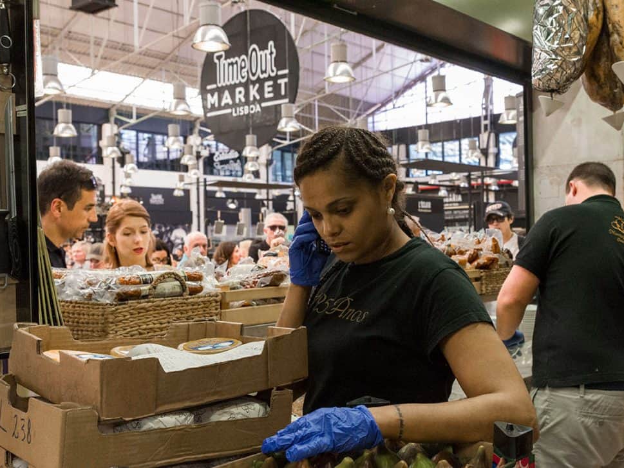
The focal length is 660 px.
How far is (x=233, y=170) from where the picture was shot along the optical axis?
22900 millimetres

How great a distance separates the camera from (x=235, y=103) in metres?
5.55

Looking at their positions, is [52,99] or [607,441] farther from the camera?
[52,99]

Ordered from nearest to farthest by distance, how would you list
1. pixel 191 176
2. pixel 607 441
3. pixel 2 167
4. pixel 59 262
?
1. pixel 2 167
2. pixel 607 441
3. pixel 59 262
4. pixel 191 176

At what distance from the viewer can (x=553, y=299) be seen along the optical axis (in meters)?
2.83

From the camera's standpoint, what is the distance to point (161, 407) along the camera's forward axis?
49.8 inches

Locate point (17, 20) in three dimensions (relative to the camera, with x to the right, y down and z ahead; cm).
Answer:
(-94, -68, 213)

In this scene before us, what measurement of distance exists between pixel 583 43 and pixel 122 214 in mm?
2828

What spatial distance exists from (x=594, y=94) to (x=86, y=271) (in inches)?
81.3

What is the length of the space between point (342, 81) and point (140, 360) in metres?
6.46

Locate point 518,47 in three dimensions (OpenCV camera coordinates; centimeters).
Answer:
(142, -128, 456)

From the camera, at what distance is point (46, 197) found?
3251 mm

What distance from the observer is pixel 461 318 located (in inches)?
56.6

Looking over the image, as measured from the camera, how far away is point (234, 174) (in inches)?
918

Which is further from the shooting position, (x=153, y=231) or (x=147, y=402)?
(x=153, y=231)

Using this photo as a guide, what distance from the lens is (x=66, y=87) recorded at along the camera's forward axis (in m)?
15.9

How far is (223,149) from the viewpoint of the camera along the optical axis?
2135 centimetres

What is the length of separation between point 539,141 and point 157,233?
16102 millimetres

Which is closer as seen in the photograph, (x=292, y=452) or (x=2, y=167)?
(x=292, y=452)

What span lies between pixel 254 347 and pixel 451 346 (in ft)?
1.44

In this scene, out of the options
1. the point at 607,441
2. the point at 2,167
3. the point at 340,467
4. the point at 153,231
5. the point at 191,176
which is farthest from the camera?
the point at 153,231

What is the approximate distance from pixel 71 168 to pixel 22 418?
2175mm

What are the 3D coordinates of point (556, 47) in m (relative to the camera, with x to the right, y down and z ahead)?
(0.73, -0.56, 1.99)
